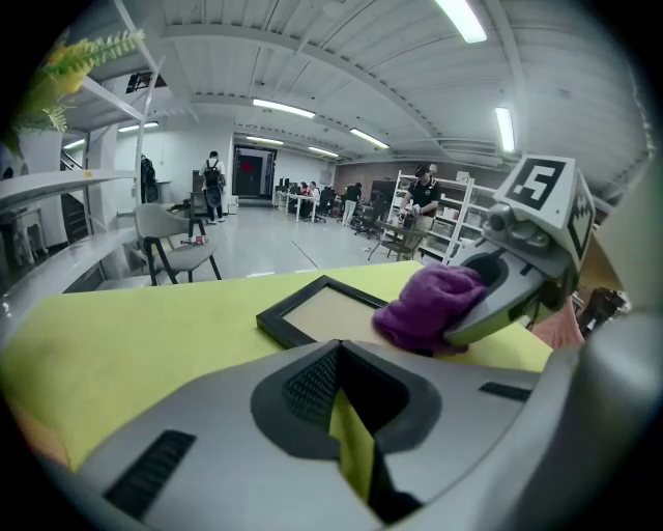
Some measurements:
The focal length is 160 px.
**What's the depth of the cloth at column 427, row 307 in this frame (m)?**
0.11 m.

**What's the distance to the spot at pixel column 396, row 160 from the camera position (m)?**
4.26 m.

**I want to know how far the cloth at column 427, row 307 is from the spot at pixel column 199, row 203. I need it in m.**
5.14 m.

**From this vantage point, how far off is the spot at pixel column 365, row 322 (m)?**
0.16 m.

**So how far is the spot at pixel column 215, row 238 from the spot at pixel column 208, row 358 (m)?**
3.03 m.

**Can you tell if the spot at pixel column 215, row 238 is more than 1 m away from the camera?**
Yes.

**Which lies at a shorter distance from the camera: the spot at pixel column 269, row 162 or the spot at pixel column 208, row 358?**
The spot at pixel column 208, row 358.

